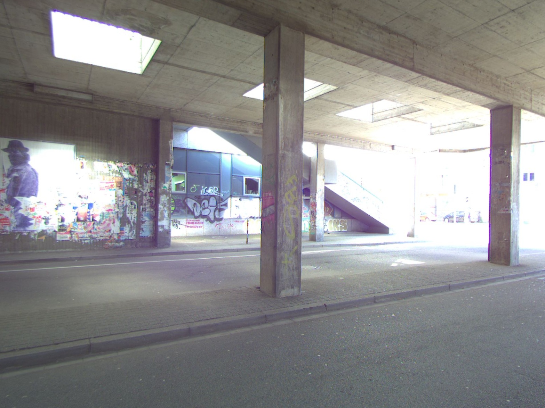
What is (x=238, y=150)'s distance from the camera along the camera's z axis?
17.8 metres

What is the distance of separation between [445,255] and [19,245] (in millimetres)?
13023

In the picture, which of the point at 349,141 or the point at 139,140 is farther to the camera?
the point at 349,141

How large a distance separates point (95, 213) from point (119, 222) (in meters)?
0.78

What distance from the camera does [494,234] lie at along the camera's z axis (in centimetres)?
908

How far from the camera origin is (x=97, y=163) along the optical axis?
11463 mm

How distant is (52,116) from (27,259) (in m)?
4.31

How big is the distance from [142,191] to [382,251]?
8686 mm

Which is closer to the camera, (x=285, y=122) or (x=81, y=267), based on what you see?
(x=285, y=122)

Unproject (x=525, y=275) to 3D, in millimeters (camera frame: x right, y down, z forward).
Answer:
(5676, 1557, 7617)

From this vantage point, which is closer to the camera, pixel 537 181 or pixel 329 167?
pixel 329 167

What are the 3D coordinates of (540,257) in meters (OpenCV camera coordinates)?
(7.89, 1.50, 9.98)

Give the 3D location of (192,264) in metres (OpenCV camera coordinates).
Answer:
(-2.06, 1.48, 8.75)

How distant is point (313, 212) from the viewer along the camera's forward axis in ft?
52.1

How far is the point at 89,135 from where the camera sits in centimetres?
1133

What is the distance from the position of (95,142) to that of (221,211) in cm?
723

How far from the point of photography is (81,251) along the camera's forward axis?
34.6 feet

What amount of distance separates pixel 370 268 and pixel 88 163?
938cm

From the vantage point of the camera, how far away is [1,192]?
10.2 meters

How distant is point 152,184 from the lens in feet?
40.6

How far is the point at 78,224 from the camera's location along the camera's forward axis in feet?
36.7

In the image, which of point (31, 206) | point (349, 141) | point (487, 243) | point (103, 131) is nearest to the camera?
point (487, 243)

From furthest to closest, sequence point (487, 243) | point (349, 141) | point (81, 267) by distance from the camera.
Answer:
1. point (349, 141)
2. point (487, 243)
3. point (81, 267)
